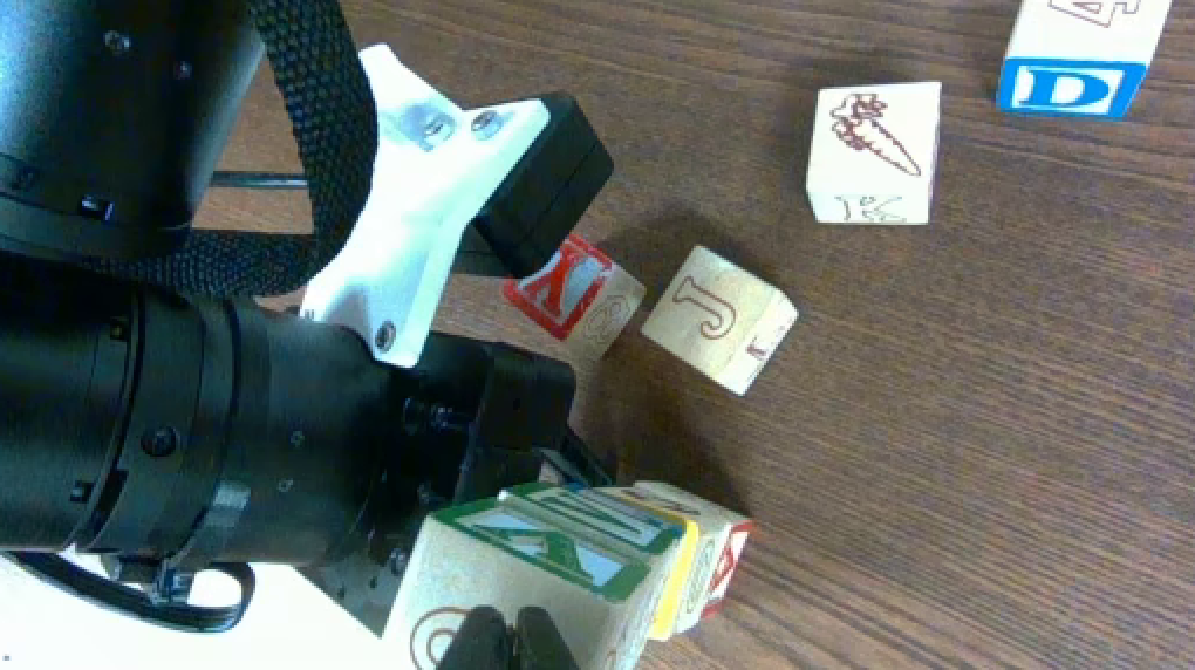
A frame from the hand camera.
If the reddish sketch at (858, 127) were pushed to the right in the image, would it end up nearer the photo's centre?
no
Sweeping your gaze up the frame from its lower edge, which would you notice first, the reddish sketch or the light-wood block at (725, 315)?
the light-wood block
